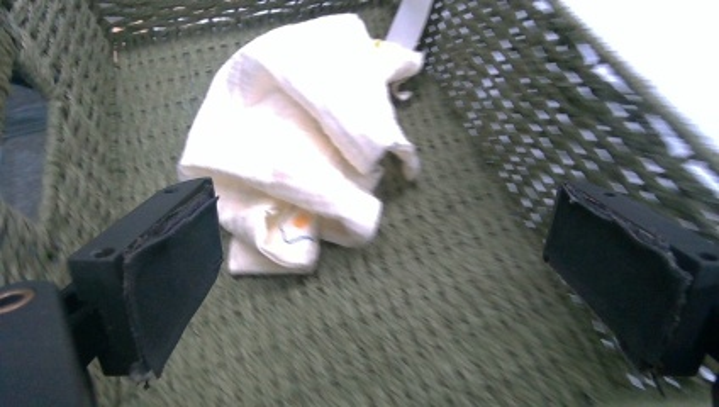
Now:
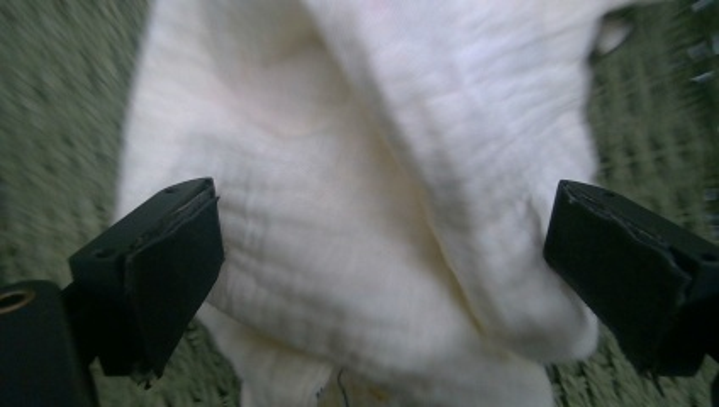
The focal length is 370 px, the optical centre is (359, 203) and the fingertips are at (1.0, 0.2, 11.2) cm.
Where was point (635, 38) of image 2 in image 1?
[422, 99]
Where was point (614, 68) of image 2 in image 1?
[415, 110]
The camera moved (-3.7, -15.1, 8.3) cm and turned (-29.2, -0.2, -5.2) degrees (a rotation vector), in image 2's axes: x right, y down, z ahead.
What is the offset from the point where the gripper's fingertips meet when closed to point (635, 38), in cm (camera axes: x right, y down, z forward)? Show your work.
In image 1: (422, 99)
Lens distortion: small
Without the rotation = (422, 99) rotated by (29.2, 0.2, 5.2) degrees = (469, -156)
Disparity in y = -156 − 38 = -194 px
Pixels from centre = -156 − 203 = -359 px
Depth = (focal length × move down − pixels from centre × move ahead) ÷ disparity = (370 × (-15.1) − (-359) × 8.3) ÷ (-194) = (-5587 − (-2979.7)) ÷ (-194) = -2607.3 ÷ (-194) = 13.4 cm
Right of the camera ≈ 10.1 cm
Down from the camera ≈ -6.1 cm
Offset = (right, down, depth) − fingertips = (10.1, -6.1, 13.4) − (1.0, 0.2, 11.2) = (9.1, -6.3, 2.2) cm
Between the fingers? no
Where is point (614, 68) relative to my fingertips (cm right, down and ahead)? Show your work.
In image 1: (415, 110)
Lens distortion: small
Without the rotation = (415, 110) rotated by (29.2, 0.2, 5.2) degrees = (456, -137)
Disparity in y = -137 − 68 = -205 px
Pixels from centre = -137 − 203 = -340 px
Depth = (focal length × move down − pixels from centre × move ahead) ÷ disparity = (370 × (-15.1) − (-340) × 8.3) ÷ (-205) = (-5587 − (-2822)) ÷ (-205) = -2765 ÷ (-205) = 13.5 cm
Right of the camera = (x − centre x) × depth ÷ focal length = (614 − 359) × 13.5 ÷ 370 = 9.3 cm
Down from the camera = (y − centre y) × depth ÷ focal length = (68 − 203) × 13.5 ÷ 370 = -4.9 cm
Offset = (right, down, depth) − fingertips = (9.3, -4.9, 13.5) − (1.0, 0.2, 11.2) = (8.3, -5.1, 2.3) cm
Between the fingers? no
